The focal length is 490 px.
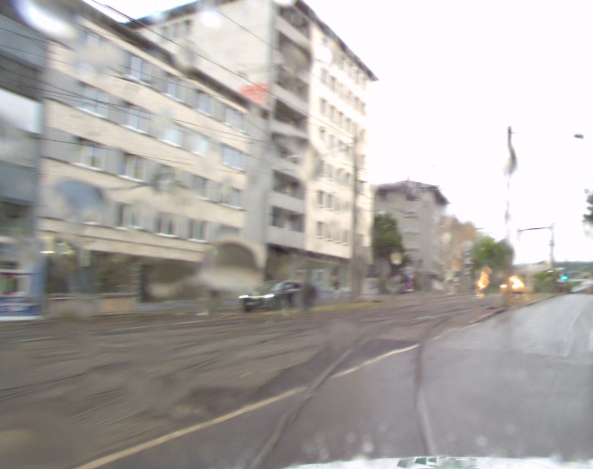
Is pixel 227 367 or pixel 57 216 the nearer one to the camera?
pixel 227 367

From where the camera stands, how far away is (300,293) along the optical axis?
27.5m

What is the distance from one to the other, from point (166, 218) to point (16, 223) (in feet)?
24.4

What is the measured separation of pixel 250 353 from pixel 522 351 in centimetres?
558

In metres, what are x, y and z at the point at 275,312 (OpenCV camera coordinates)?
(-0.71, 3.49, 22.83)

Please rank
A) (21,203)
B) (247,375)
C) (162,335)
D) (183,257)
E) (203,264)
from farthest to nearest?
(203,264) > (183,257) > (21,203) > (162,335) > (247,375)

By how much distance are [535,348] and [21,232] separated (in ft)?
77.8

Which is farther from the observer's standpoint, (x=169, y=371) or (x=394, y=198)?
(x=394, y=198)

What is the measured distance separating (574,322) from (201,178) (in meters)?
25.5

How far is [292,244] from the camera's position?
40.7m

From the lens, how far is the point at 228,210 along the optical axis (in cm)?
3605

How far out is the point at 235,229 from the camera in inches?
1458

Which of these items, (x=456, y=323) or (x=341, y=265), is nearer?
(x=456, y=323)

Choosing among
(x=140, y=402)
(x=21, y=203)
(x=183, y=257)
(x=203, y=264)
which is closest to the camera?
(x=140, y=402)

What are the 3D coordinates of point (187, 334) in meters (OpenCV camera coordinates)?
(-2.89, 2.84, 15.06)

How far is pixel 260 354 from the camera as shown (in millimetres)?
9953

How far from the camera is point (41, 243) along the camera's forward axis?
86.0 feet

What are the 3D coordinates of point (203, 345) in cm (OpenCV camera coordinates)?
(-197, 253, 1198)

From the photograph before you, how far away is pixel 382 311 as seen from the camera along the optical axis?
22437 millimetres

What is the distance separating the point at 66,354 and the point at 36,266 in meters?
15.7

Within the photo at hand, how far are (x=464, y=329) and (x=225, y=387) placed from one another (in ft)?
27.6

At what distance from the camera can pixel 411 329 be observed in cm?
1358

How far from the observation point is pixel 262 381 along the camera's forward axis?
7367 millimetres
